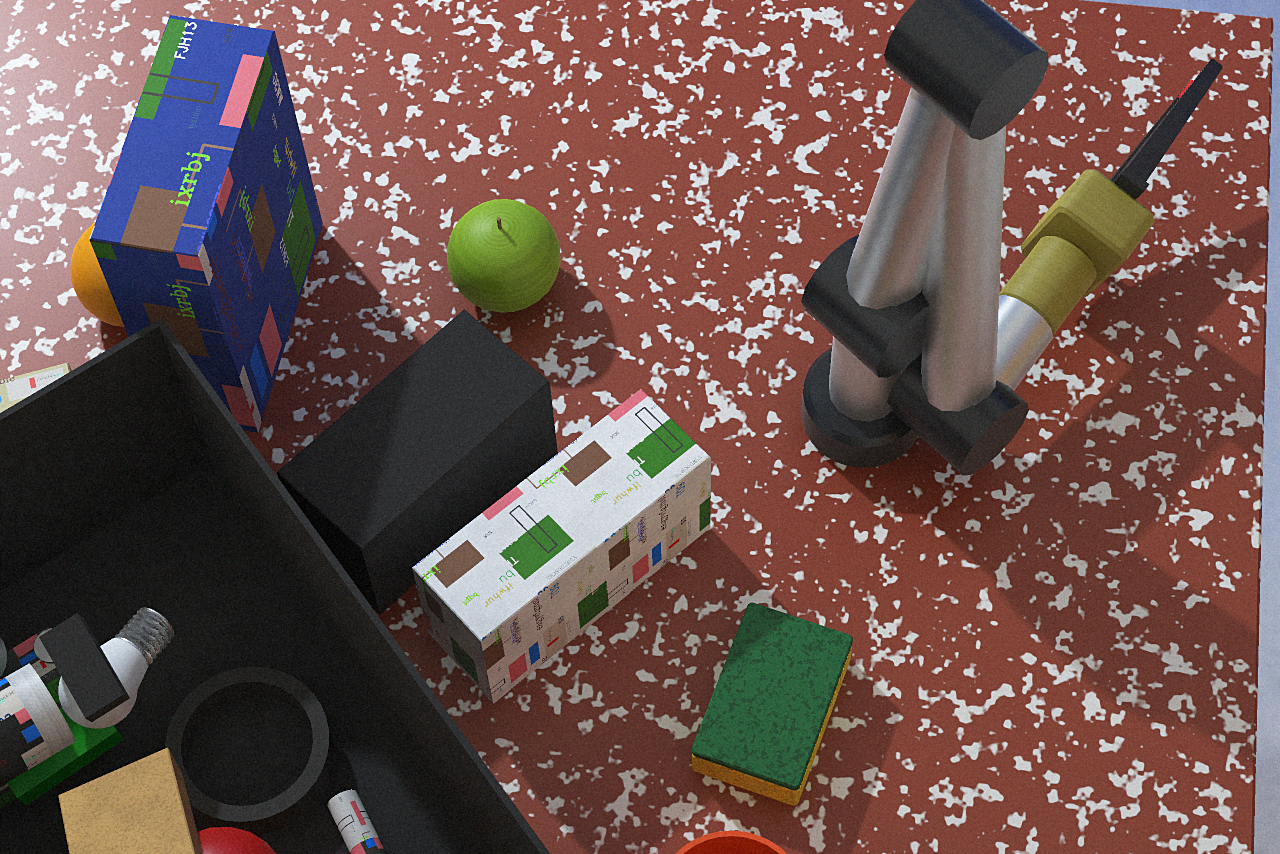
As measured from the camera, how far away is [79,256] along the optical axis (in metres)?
1.569

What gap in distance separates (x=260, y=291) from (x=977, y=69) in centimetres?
48.6

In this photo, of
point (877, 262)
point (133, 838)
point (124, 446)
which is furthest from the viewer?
point (124, 446)

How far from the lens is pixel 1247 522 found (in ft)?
5.012

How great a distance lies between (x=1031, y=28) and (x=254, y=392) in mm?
582

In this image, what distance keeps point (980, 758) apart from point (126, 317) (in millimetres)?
560

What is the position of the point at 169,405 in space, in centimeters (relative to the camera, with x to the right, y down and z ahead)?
(-27.7, -1.3, 148.2)

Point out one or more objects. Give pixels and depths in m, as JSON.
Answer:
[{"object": "sponge", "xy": [772, 703], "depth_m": 1.446}]

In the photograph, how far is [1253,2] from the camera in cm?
245.4

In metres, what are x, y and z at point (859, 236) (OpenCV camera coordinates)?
(0.123, -0.107, 1.407)

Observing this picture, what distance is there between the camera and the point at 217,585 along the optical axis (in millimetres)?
1521

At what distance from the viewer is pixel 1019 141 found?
166.2 cm

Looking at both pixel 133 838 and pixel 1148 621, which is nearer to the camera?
pixel 133 838

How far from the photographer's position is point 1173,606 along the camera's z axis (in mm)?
1503

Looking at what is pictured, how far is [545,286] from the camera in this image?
157.9 centimetres

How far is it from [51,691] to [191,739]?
0.085 metres

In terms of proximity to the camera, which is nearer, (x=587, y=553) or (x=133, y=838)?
(x=133, y=838)

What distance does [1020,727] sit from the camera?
1469mm
